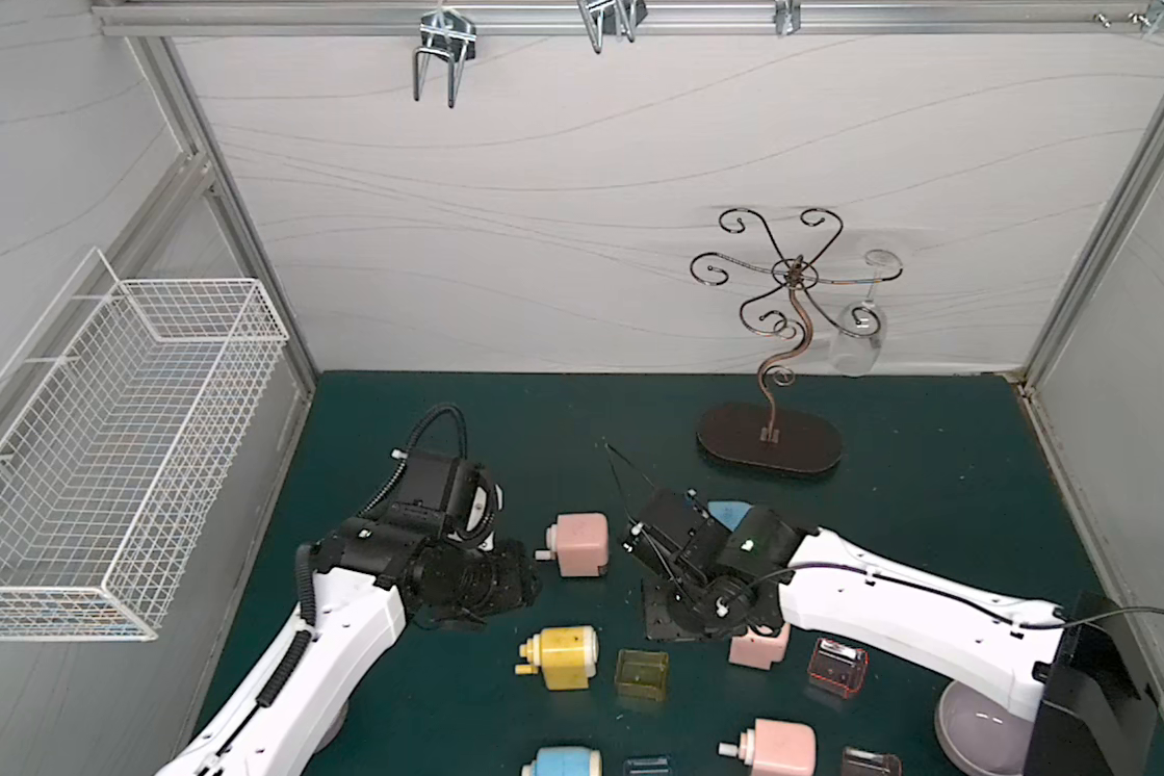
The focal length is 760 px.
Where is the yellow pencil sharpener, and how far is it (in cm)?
(566, 657), 85.6 cm
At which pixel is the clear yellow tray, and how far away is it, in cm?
(643, 676), 91.6 cm
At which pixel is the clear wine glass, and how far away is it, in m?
(853, 350), 1.028 m
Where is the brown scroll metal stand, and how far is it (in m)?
(767, 436), 1.136 m
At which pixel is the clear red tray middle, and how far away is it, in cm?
(834, 668), 91.6 cm
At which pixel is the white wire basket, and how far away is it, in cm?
(156, 394), 77.9 cm
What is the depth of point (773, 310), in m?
0.844
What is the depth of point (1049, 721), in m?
0.439
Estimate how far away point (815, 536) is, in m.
0.569
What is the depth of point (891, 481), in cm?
111.8
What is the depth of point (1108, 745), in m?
0.452
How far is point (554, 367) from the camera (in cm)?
123.6
